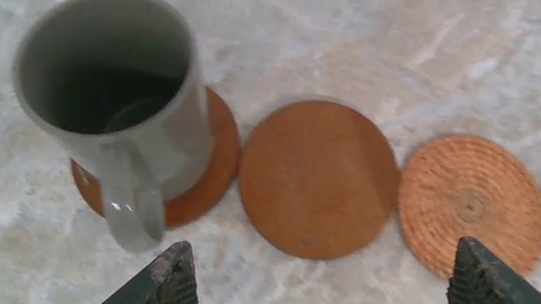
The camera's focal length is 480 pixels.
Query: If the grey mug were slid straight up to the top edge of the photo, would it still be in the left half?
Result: yes
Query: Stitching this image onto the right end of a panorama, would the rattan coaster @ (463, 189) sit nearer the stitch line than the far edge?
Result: no
